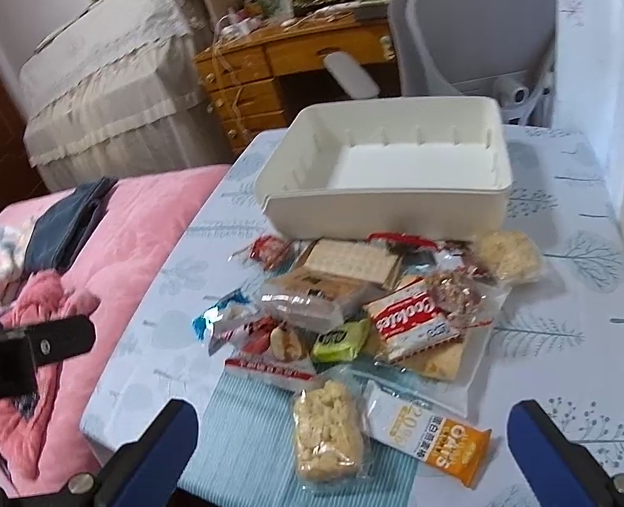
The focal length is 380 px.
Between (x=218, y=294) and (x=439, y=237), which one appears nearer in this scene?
(x=439, y=237)

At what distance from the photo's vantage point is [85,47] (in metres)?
1.548

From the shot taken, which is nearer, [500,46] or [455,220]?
[455,220]

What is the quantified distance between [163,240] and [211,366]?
537mm

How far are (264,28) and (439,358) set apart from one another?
157.0 cm

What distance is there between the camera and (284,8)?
1.633 meters

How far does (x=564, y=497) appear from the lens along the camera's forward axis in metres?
0.063

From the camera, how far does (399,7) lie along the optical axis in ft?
1.754

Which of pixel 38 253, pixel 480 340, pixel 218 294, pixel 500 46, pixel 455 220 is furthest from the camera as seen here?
pixel 38 253

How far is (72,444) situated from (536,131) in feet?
3.375

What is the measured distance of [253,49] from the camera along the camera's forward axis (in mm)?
1327

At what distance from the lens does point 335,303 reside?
1.110ft

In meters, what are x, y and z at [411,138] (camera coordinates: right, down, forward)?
(0.161, -0.195, 0.601)

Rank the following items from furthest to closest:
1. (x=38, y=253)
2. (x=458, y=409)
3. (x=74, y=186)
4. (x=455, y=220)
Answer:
(x=74, y=186) > (x=38, y=253) > (x=455, y=220) > (x=458, y=409)

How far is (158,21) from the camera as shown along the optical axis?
138.2 centimetres

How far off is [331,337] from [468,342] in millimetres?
138

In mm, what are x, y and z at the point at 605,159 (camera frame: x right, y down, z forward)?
(436, -157, 441)

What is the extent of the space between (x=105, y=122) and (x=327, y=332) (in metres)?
1.850

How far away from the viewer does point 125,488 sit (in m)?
0.069

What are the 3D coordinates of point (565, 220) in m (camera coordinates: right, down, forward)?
(0.328, -0.052, 0.417)

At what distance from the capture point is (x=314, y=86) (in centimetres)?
169.8

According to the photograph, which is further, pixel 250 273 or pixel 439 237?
pixel 250 273

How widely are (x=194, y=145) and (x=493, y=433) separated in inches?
66.68
